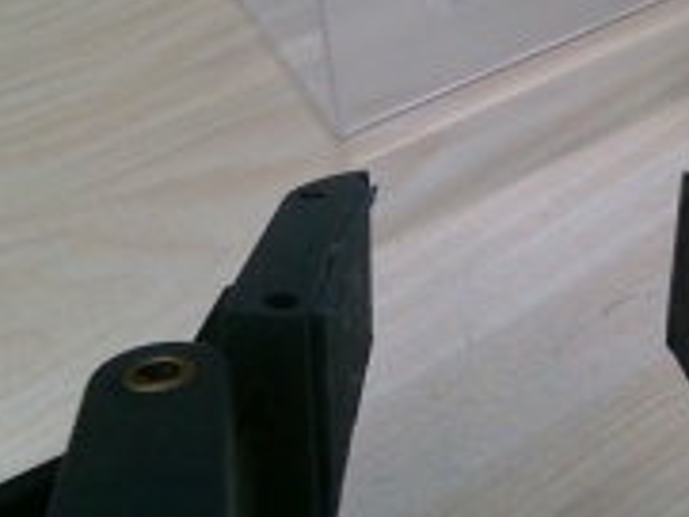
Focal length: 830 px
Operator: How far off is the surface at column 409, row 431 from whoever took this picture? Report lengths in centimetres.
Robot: 15.7 centimeters
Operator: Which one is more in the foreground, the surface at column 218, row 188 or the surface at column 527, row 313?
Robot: The surface at column 527, row 313
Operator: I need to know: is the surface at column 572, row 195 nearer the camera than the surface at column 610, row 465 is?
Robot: Nope
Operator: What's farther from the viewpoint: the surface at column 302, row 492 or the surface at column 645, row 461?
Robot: The surface at column 645, row 461
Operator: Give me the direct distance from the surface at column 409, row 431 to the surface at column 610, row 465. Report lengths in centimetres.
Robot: 3.8 centimeters
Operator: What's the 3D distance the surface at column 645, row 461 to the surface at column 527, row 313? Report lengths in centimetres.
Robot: 3.8 centimeters
